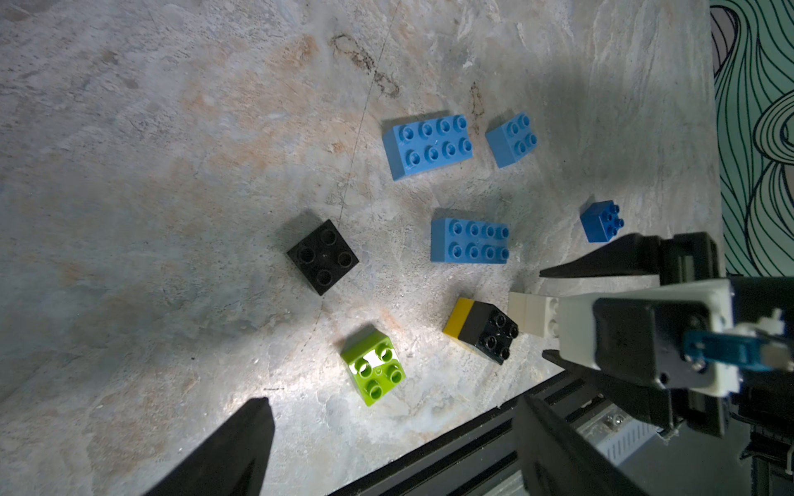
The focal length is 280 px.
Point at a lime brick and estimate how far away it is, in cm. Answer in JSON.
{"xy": [374, 371], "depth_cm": 18.1}
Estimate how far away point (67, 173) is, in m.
0.134
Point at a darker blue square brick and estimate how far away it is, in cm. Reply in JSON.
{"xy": [601, 221], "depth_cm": 29.2}
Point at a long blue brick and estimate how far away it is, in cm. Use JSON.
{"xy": [428, 146], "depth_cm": 20.0}
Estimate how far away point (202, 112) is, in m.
0.159
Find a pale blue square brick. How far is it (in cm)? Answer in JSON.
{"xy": [512, 139], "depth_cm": 23.8}
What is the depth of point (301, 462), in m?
0.180
